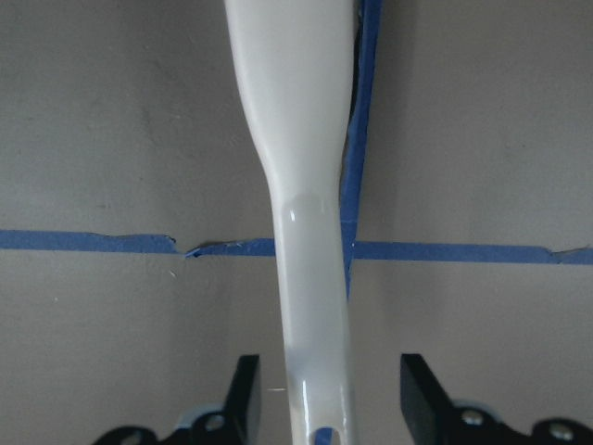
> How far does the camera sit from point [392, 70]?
The estimated depth of point [392, 70] from the camera is 18.1 centimetres.
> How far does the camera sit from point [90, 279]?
The estimated depth of point [90, 279] from the camera is 21.4 centimetres.
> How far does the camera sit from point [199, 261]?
The estimated depth of point [199, 261] from the camera is 21.3 centimetres.
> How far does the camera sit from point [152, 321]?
The estimated depth of point [152, 321] from the camera is 22.4 centimetres.
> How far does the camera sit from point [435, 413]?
The estimated depth of point [435, 413] from the camera is 11.6 centimetres.
